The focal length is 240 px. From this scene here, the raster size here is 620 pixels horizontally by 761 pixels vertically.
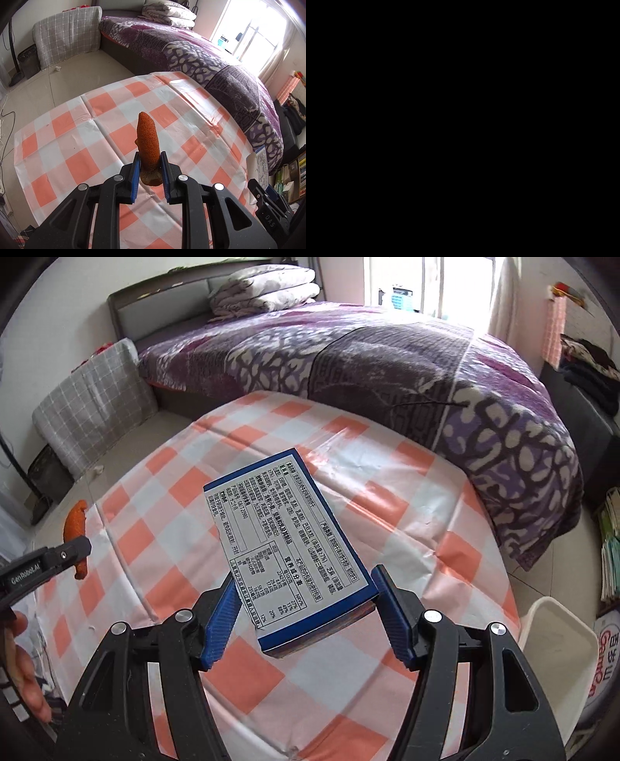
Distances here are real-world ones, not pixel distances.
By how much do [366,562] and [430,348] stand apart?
0.480 meters

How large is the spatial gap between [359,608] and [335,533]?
1.37 inches

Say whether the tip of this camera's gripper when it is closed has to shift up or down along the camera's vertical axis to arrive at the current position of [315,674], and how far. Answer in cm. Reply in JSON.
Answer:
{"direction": "down", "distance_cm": 9.9}

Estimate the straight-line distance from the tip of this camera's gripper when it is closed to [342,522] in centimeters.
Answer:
12.1

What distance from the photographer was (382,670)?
6.26 inches

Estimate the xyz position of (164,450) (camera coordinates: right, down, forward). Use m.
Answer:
(-0.258, -0.105, 0.358)

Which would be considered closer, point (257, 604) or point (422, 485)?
point (257, 604)

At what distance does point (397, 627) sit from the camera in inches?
2.95

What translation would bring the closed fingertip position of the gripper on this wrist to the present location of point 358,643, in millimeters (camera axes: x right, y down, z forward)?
(40, 76, 47)

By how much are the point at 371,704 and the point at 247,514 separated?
0.584 feet

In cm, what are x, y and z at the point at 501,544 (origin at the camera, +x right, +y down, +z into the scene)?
(32.2, 5.8, 30.4)

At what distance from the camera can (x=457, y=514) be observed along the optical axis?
0.251 m

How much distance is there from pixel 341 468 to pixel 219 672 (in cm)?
25.9

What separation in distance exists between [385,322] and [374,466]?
72.2 cm

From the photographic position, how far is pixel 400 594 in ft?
0.278

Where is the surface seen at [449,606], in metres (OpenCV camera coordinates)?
(0.130, 0.090, 0.185)

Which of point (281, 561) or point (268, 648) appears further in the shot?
point (281, 561)

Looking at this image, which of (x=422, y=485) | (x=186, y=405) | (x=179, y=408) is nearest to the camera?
(x=422, y=485)

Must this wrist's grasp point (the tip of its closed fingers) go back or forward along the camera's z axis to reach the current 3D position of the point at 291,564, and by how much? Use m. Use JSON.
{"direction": "back", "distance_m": 0.027}

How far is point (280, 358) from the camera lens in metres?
0.433

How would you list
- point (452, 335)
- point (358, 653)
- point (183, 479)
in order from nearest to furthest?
point (358, 653) < point (183, 479) < point (452, 335)

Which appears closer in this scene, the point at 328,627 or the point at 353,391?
the point at 328,627

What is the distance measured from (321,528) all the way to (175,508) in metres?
0.252

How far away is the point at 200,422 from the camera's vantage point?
0.401 m

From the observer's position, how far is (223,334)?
2.071ft

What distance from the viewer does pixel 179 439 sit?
14.68 inches

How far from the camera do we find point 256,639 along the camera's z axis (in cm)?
18.5
